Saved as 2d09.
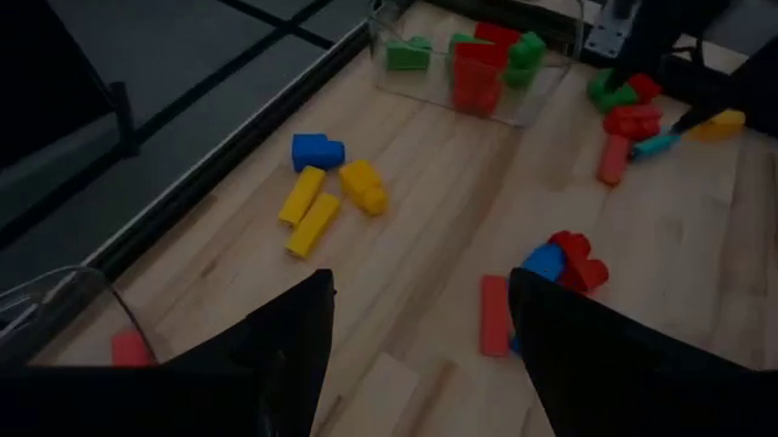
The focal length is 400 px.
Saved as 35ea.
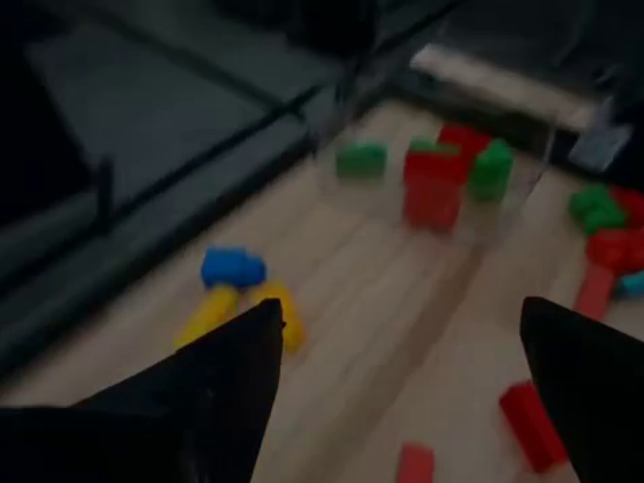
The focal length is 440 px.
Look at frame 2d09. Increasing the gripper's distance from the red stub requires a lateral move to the right.
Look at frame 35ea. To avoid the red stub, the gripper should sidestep left.
